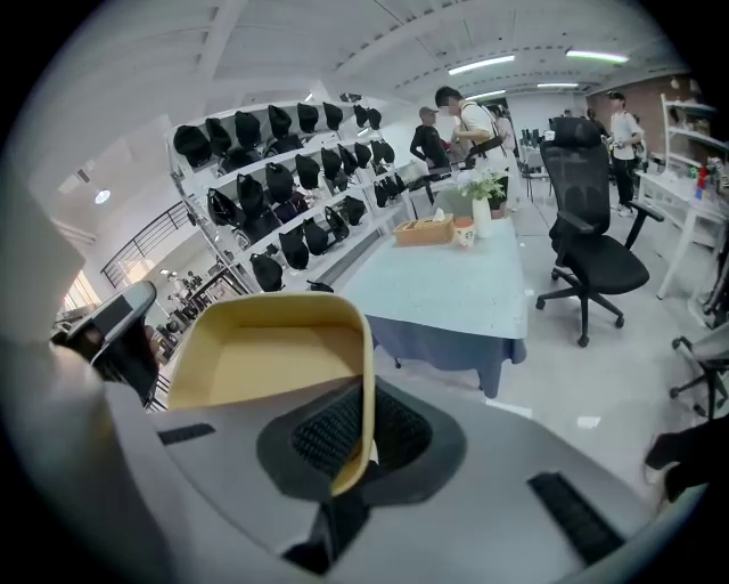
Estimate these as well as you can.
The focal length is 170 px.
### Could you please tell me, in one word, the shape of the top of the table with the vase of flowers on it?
Rectangular

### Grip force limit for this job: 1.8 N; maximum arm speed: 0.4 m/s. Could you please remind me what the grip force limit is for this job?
It is 1.8 N.

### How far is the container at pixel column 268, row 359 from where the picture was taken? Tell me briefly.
The container at pixel column 268, row 359 has a depth from the camera of 146 millimeters.

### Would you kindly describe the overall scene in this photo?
This is a bright indoor workspace with a glossy floor, seen through a wide-angle lens, with a gripper holding a yellow tray-like object in the foreground. Behind it are a cloth-covered table with a vase of flowers, a black office chair, and shelves lined with many black items. Several people are standing in the background.

